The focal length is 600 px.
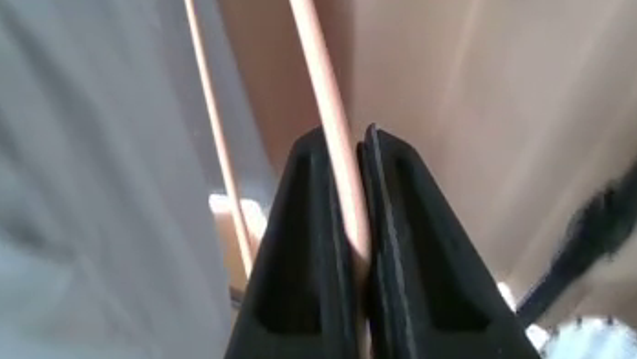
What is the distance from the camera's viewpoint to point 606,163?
2.472ft

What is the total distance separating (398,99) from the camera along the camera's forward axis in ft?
2.671

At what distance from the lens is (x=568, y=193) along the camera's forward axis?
0.832 meters

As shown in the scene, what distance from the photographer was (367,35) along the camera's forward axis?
730 millimetres

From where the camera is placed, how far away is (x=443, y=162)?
89.0 cm

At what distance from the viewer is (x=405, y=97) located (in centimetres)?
80.2

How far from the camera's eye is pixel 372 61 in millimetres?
766

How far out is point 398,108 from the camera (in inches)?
32.64
